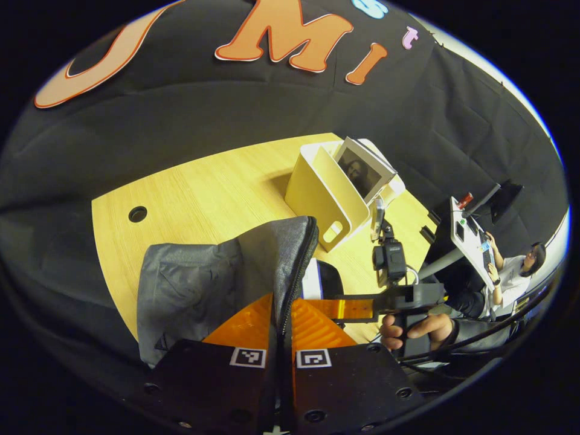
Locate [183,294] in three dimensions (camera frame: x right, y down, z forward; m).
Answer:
(-0.191, 0.160, 0.288)

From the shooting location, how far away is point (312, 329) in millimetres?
91

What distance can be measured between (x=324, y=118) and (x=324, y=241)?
0.626 meters

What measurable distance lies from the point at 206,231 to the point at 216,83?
42.3 cm

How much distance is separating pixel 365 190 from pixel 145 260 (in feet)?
1.785

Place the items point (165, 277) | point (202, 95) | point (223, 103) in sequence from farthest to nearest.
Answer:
point (223, 103), point (202, 95), point (165, 277)

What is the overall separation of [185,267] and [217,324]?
0.136 meters

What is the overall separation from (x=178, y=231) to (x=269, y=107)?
0.499 meters

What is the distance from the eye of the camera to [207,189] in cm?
50.1

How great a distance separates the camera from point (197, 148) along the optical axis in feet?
1.685

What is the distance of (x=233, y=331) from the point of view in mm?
83

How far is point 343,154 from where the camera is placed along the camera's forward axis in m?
0.491

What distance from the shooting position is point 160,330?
22.6 centimetres

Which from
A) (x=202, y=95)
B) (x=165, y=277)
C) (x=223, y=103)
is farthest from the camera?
(x=223, y=103)

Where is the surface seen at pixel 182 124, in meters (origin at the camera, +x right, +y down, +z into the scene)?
(-0.277, -0.281, 0.396)

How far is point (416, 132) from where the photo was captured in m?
0.791

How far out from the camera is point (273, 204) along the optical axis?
534 mm

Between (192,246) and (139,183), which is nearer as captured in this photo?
(192,246)

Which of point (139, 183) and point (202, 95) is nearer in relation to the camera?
point (202, 95)

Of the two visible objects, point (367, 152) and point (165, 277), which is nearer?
point (165, 277)

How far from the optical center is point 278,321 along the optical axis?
10.0cm

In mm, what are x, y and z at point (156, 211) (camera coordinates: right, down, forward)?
(-344, -21, 413)

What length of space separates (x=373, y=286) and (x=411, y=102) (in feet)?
3.080
